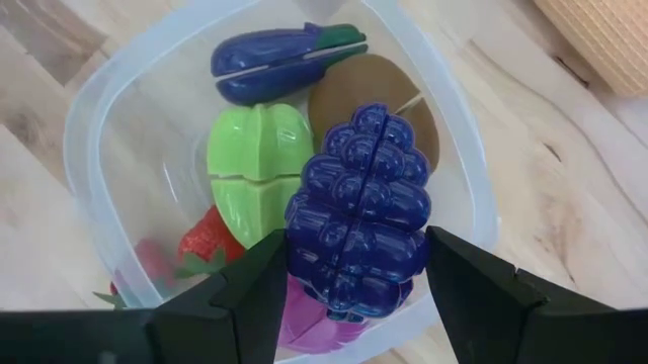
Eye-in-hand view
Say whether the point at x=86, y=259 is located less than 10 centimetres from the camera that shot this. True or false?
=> false
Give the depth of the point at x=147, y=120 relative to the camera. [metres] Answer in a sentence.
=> From the viewpoint of this photo, the point at x=147, y=120 is 0.192 metres away.
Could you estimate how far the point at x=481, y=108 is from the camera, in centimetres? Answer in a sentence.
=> From where the picture was taken, the point at x=481, y=108 is about 17.9 centimetres away.
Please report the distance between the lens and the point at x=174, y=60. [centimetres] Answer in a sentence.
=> The distance from the camera to the point at x=174, y=60 is 18.9 centimetres.
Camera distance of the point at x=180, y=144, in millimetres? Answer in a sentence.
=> The point at x=180, y=144 is at a depth of 189 millimetres.
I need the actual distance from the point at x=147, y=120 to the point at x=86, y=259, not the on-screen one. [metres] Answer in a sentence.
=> Measured point to point, the point at x=147, y=120 and the point at x=86, y=259 are 0.095 metres apart.
